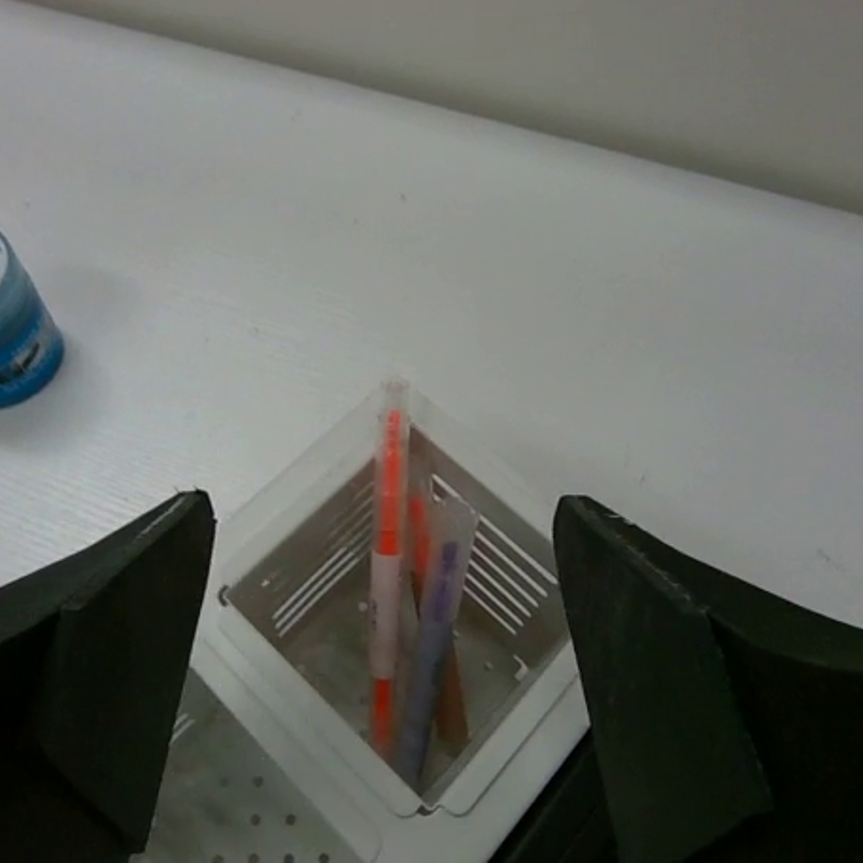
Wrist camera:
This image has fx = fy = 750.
Is the white organizer near column 257, row 807 outside the sphere of radius 3in centered on the gripper fingertips?
Yes.
With respect to the white organizer near column 257, row 807, what is the relative position of the orange pen near column 395, row 420 along the camera's left/right, up/down and forward/back axes? Use inches.
1.9in right; 5.5in up; 2.0in back.
